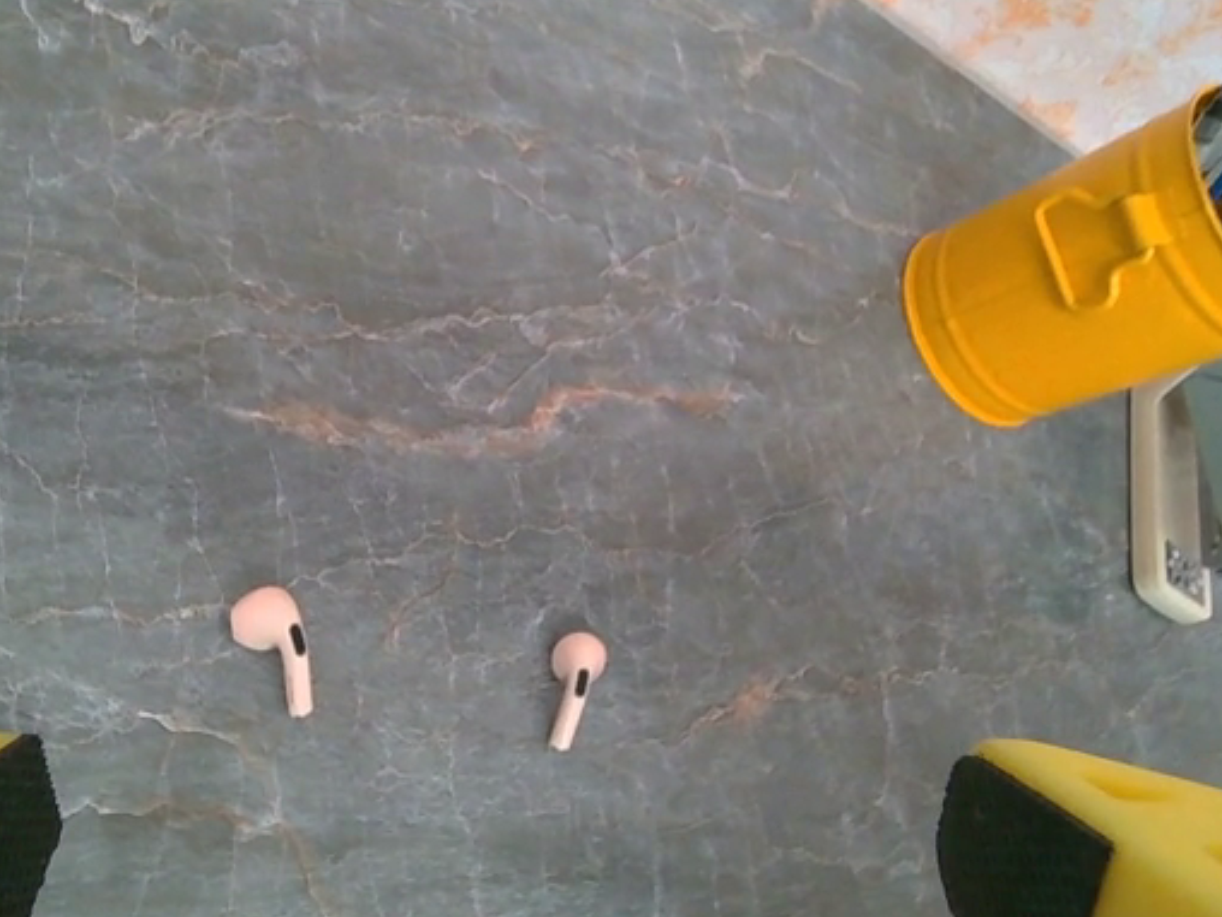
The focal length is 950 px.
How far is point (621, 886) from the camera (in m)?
0.263
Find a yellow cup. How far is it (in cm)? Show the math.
Position in the image: (1100, 280)
Edge pixels: (909, 325), (1217, 223)
Size in the image = sqrt((1217 - 909)**2 + (325 - 223)**2) = 324 px
Real size ~ 11.2 cm
Distance = focal length * real size / size in the image = 950 * 11.2 / 324 = 32.8 cm
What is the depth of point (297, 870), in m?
0.225
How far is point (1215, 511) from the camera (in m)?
0.407
